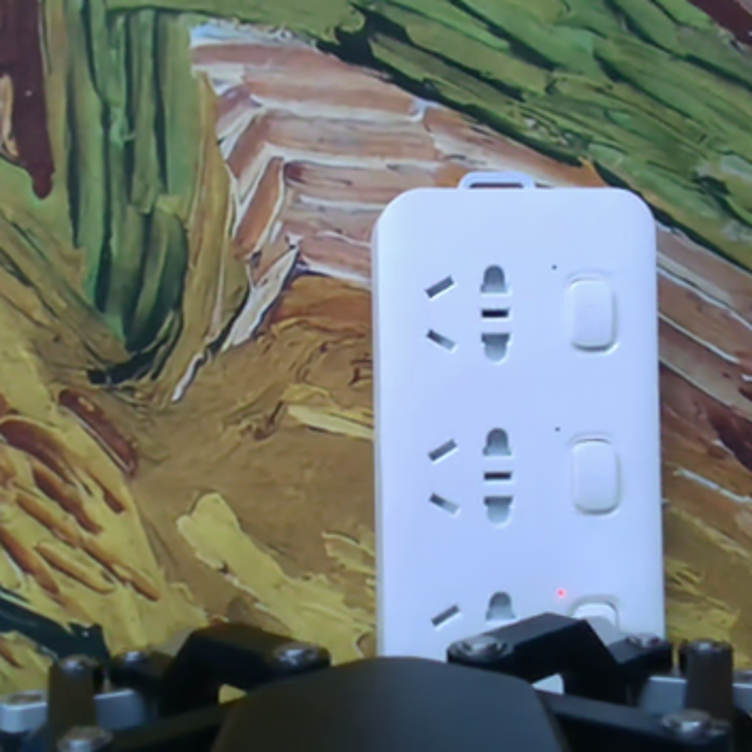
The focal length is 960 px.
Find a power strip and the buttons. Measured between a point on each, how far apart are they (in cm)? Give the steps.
Power strip: pixel (516, 412), depth ≈ 24.3 cm
Buttons: pixel (591, 316), depth ≈ 24.5 cm
Gap in the image plane ≈ 3.1 cm
Depth gap = 24.5 - 24.3 = 0.2 cm
Distance = √(gap in the image plane² + depth gap²) = √(3.1² + 0.2²) = 3.1 cm
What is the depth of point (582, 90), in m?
0.274
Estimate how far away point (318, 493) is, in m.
0.267
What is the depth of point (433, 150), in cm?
27.1
